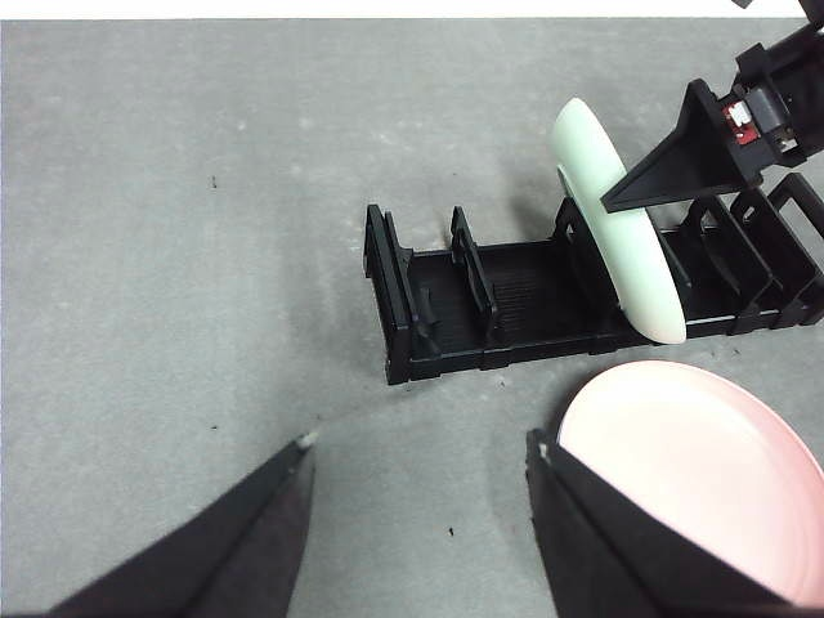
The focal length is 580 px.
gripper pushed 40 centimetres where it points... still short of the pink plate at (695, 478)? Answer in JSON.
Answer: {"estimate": false}
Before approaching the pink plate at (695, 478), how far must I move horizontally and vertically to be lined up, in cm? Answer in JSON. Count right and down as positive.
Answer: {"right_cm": 20.1, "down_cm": 19.7}
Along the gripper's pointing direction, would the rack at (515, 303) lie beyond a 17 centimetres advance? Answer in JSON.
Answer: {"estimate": true}
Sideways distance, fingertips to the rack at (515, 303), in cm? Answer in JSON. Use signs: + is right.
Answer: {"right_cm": 8.0}
